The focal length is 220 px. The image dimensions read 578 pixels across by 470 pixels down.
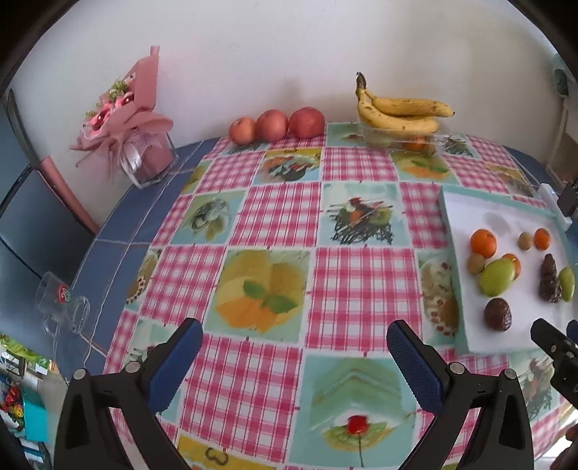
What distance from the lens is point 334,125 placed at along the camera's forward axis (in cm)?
46.3

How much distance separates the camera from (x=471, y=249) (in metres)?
0.222

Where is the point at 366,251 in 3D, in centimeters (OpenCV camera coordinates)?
(8.9, -0.4, 25.9)

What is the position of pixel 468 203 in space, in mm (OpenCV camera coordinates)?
(273, -80, 258)

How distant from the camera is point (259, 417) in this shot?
0.172 meters

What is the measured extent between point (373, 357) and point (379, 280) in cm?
8.6

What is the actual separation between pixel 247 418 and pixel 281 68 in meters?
0.630

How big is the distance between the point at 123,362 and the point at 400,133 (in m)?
0.572

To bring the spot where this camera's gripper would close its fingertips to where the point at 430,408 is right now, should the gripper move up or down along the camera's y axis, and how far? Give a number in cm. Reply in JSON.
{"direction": "down", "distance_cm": 2.2}

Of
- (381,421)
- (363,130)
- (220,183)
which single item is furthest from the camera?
(220,183)

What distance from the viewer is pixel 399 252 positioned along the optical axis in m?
0.249

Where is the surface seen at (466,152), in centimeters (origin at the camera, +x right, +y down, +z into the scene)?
(38.8, -22.8, 34.4)

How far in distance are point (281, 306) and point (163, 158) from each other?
508mm

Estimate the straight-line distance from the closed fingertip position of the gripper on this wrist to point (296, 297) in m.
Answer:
0.113

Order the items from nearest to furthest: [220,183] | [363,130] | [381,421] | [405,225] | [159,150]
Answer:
[381,421] → [405,225] → [363,130] → [220,183] → [159,150]

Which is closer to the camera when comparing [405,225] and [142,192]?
[405,225]

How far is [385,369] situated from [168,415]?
246mm

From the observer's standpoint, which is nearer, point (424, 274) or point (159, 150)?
point (424, 274)

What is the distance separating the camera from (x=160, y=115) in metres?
0.329

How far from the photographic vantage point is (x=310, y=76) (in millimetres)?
389

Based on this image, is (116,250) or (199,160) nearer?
(116,250)

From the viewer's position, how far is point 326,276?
0.824 ft

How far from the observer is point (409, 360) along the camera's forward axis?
78mm

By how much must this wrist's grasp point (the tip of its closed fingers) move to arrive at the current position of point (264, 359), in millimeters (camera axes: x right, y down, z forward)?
(-28, 72, 77)

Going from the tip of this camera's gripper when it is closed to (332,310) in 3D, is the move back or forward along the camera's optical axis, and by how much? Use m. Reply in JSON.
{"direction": "forward", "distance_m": 0.097}

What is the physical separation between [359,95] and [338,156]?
136 mm

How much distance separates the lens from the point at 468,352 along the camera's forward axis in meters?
0.143
